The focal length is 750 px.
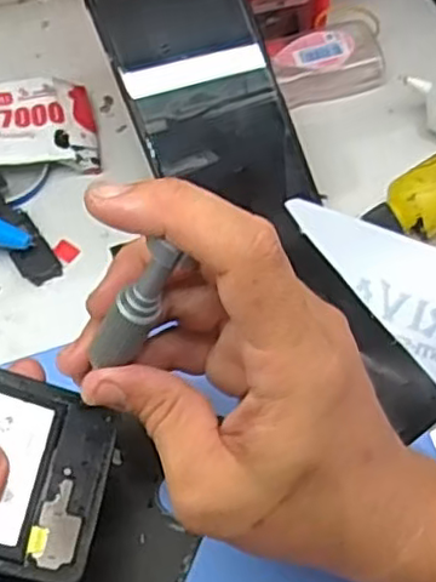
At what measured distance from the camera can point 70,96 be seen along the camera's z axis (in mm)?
449

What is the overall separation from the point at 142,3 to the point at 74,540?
26.5 cm

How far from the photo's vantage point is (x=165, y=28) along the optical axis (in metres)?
0.394

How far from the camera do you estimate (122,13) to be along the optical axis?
1.289ft

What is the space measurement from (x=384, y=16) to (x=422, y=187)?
17.7 cm

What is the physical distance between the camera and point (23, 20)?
50.4 cm

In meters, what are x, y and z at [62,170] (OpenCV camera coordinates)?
(-0.085, -0.065, 0.433)

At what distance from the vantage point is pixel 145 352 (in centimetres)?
28.7

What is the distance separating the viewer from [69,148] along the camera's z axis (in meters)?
0.429

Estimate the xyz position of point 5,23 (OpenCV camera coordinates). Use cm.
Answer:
(-13.2, -16.5, 50.2)

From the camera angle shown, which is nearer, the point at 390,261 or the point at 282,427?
the point at 282,427

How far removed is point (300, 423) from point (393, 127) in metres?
0.281

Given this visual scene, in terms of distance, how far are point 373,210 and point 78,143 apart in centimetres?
16.7

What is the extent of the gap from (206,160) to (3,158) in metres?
0.111

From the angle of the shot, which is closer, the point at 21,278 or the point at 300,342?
the point at 300,342

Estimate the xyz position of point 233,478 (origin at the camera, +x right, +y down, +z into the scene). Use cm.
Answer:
(0.5, 6.1, 23.7)

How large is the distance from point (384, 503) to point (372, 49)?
31.9 cm

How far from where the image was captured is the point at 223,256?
0.211 m

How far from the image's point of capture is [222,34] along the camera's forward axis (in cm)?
39.9

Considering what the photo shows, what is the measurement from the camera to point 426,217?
1.268 feet

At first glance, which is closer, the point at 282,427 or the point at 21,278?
the point at 282,427
